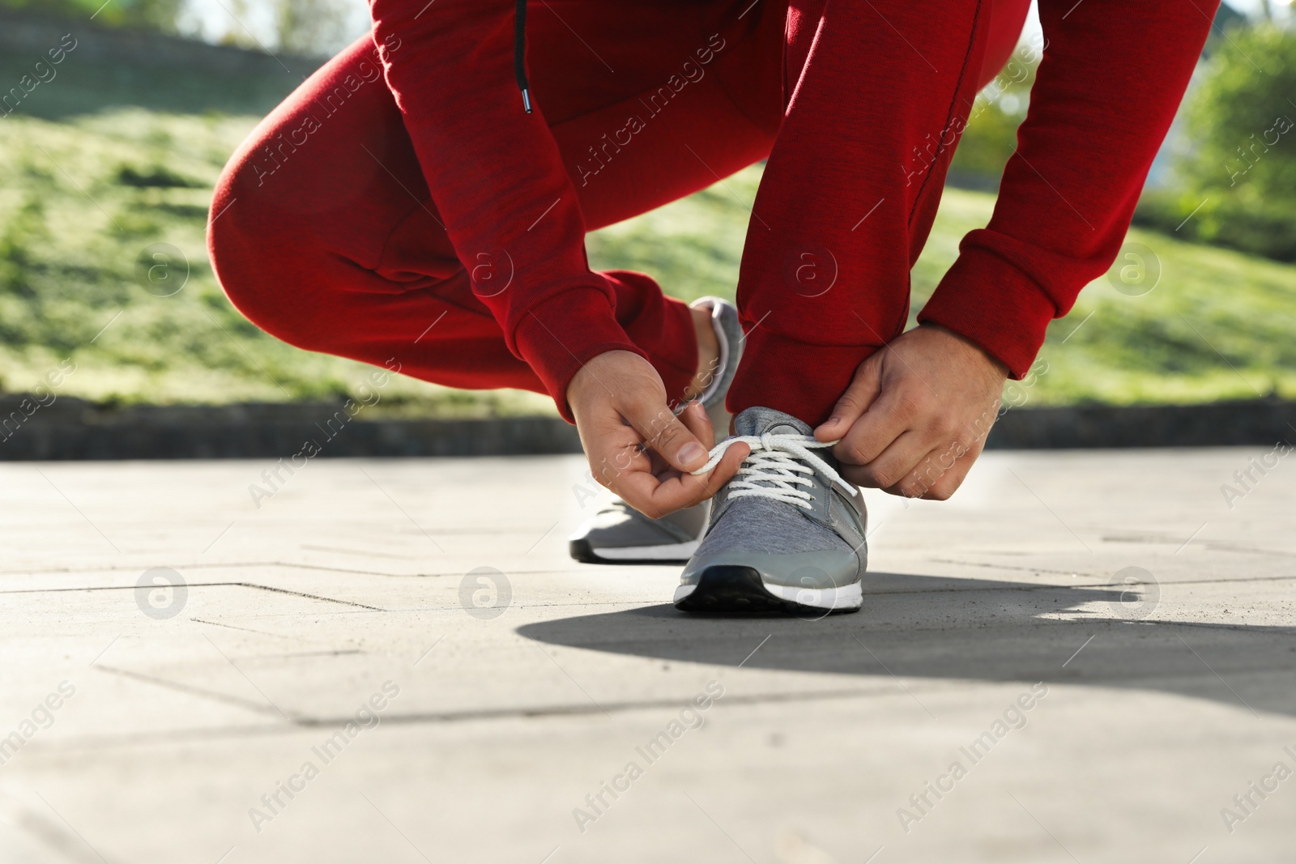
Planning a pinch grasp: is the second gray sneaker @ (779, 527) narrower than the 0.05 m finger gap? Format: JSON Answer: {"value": false}
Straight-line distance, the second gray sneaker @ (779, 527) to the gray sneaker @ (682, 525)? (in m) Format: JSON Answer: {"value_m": 0.36}
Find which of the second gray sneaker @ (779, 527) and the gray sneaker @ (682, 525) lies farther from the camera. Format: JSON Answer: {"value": "gray sneaker"}
